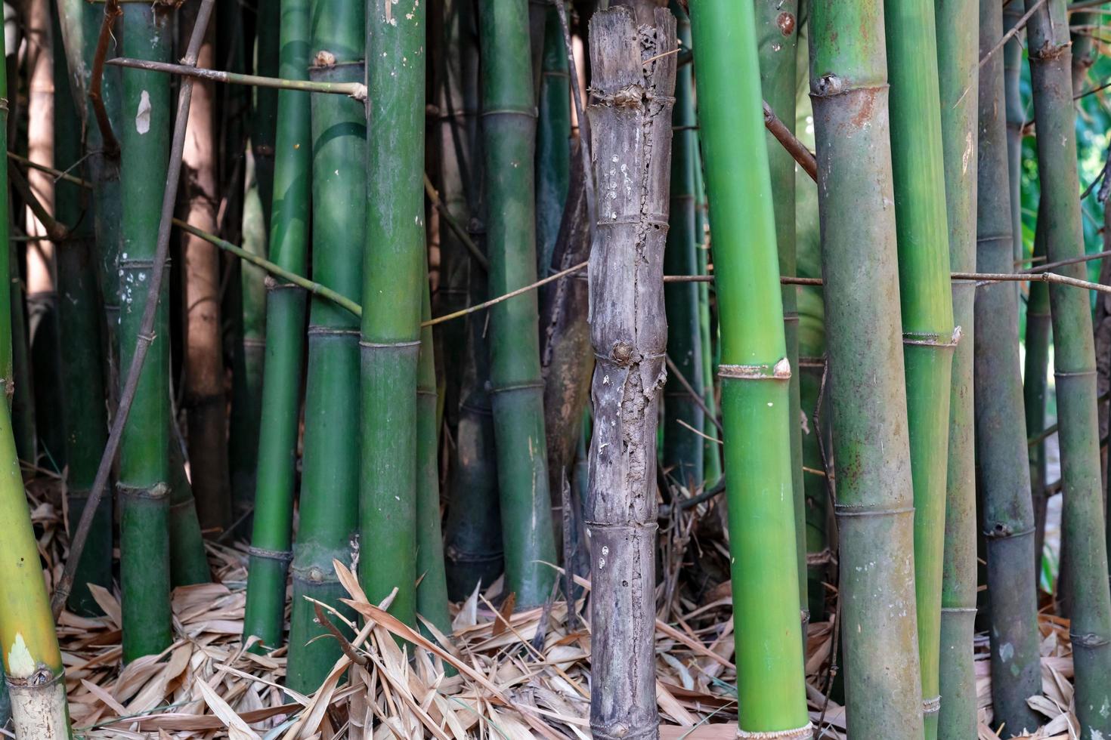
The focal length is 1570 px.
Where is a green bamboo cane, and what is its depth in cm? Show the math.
Position in the image: (427, 486)
Edges: (423, 269), (444, 633)
Size in pixels = √((444 − 423)² + (633 − 269)²) = 365 px
Physical size ≈ 49.5 cm
Depth = focal length × physical size / size in pixels = 1570 × 49.5 / 365 = 212.9 cm
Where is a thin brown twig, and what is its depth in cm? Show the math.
Position in the image: (692, 393)
Edges: (664, 356), (725, 433)
Size in pixels = √((725 − 664)² + (433 − 356)²) = 98 px
Physical size ≈ 13.7 cm
Depth = focal length × physical size / size in pixels = 1570 × 13.7 / 98 = 219.5 cm
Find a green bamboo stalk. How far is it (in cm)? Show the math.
Position in the image: (80, 355)
Edges: (58, 53), (94, 612)
Size in pixels = √((94 − 58)² + (612 − 53)²) = 560 px
Physical size ≈ 87.7 cm
Depth = focal length × physical size / size in pixels = 1570 × 87.7 / 560 = 245.9 cm
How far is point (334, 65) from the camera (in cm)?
207.4
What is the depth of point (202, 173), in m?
2.63
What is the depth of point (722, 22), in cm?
166.5
